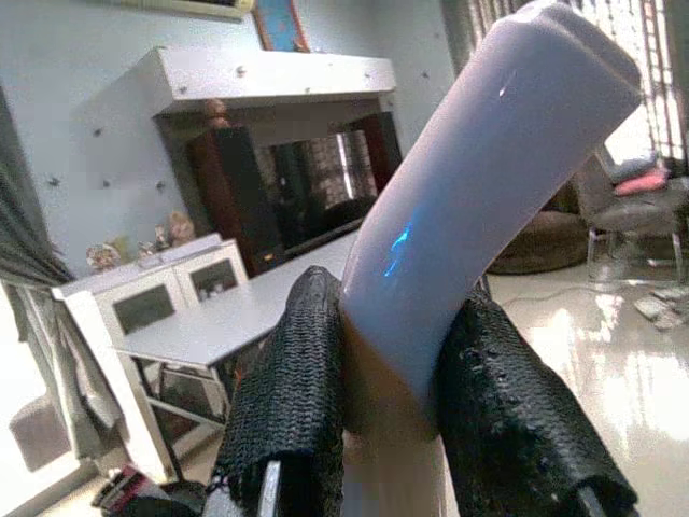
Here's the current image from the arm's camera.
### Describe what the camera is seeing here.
A gripper with two dark fingers is holding a smooth, pale, tube-like object in a tilted view of a living room with a table, cabinets, a TV, curtains and a chair.

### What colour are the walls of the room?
The walls are light blue.

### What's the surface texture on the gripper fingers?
They have a rough, woven-looking texture with small bumps.

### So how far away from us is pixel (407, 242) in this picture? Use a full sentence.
Pixel (407, 242) has a depth from the camera of 7.0 centimeters.

